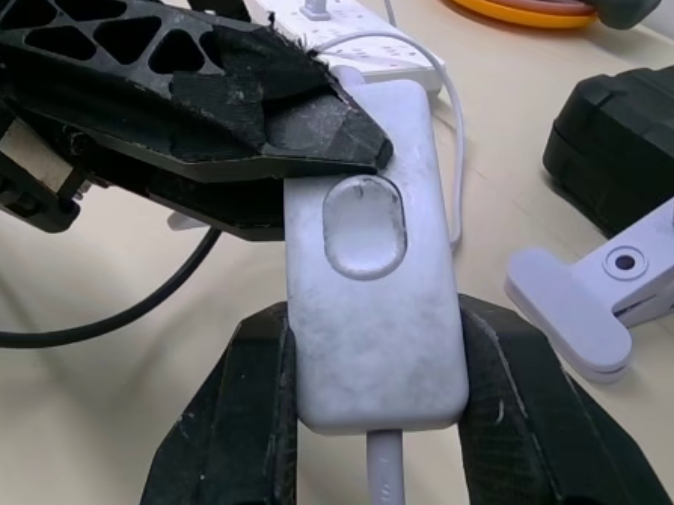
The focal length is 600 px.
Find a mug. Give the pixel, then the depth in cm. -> mug not visible
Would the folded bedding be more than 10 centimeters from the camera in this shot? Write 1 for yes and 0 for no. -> not visible
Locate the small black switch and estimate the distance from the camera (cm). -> no small black switch in view
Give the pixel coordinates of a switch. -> column 370, row 297
